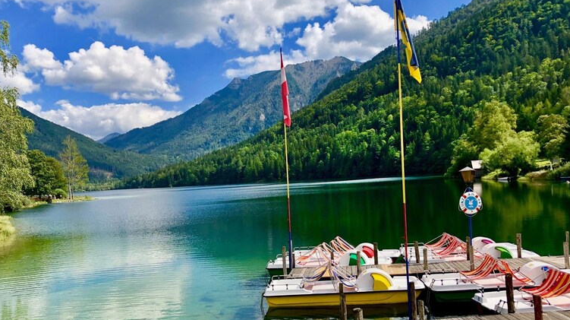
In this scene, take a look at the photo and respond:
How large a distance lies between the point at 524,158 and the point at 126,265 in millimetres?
74126

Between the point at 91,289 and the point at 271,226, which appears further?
the point at 271,226

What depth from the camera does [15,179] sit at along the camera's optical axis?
36381 millimetres

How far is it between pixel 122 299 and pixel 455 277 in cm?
1641

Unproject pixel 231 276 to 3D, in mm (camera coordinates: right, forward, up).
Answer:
(-3266, 26195, -7048)

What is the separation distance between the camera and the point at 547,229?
3163 centimetres

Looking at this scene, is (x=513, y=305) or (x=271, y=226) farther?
(x=271, y=226)

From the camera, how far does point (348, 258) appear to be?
2378 centimetres

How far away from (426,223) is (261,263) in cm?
1747

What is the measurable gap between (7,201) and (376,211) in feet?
121

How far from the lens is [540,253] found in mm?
24969

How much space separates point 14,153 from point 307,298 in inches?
1233

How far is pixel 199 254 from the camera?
1344 inches

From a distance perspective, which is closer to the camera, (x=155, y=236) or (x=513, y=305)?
(x=513, y=305)

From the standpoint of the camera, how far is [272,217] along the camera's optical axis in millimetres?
53836

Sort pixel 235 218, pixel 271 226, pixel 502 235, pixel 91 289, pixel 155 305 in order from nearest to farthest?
pixel 155 305 < pixel 91 289 < pixel 502 235 < pixel 271 226 < pixel 235 218

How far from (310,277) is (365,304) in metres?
3.06

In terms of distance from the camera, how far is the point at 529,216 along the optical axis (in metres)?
37.7

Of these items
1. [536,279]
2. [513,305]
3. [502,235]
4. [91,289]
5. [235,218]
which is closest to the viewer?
[513,305]

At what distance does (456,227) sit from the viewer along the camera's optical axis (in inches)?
1417

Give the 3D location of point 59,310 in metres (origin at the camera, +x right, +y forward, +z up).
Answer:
(-10.96, 21.08, -7.31)

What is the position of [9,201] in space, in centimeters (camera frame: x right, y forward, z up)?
(-2366, 3727, -352)

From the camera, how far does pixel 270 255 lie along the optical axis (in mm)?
30986
